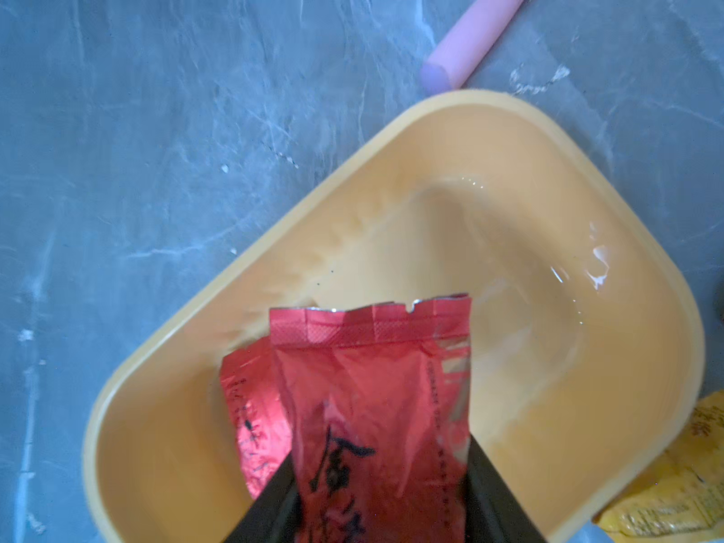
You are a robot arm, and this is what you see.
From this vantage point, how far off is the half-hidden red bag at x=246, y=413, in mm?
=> 165 mm
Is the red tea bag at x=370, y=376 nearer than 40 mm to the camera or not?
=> nope
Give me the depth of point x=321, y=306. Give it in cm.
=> 19.1 cm
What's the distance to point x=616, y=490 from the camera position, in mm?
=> 111 mm
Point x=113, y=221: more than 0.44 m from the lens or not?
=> nope
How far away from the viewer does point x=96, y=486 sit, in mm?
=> 137 mm
